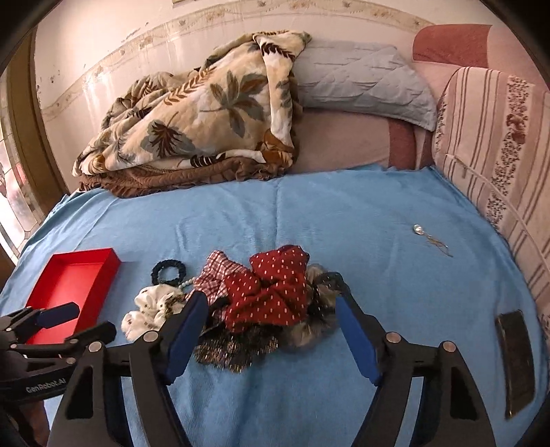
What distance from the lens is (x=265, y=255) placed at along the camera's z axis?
199 millimetres

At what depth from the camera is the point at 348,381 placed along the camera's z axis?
159 mm

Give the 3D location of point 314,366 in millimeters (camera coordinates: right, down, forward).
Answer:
(43, 127, 178)

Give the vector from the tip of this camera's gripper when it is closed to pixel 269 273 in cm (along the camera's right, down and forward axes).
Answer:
(-0.3, -0.7, 4.3)

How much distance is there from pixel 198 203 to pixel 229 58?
39.1 centimetres

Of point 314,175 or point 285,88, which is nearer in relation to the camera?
point 285,88

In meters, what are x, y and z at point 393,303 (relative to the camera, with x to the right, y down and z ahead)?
(0.145, 0.078, 0.213)

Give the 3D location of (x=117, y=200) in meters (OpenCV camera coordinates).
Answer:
(-0.452, -0.108, 0.493)

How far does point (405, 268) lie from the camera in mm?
246

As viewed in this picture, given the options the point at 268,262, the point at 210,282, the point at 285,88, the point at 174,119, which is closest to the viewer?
the point at 268,262

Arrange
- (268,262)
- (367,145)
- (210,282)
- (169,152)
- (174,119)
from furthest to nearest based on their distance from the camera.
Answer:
(367,145) > (169,152) > (174,119) > (210,282) > (268,262)

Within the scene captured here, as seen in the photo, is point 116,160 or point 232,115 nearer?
point 232,115

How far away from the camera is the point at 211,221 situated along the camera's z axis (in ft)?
1.207

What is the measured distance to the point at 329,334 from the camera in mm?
202

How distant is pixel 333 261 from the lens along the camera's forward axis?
27.4 centimetres

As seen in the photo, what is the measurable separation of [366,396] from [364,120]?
535mm

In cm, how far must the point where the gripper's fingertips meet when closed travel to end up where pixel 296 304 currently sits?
3.6

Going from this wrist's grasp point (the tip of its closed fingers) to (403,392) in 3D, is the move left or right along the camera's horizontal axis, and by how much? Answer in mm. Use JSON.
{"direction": "right", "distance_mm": 40}

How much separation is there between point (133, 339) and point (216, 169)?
400 millimetres

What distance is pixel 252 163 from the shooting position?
469 mm

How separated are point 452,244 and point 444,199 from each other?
6.04 inches

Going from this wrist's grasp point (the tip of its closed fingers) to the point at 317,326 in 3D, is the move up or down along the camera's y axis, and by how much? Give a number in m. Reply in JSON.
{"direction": "down", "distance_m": 0.050}

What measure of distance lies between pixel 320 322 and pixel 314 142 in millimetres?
412

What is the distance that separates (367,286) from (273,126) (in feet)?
1.165

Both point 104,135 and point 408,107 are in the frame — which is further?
point 104,135

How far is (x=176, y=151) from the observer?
0.416m

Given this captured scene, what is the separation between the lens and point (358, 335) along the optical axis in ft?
0.266
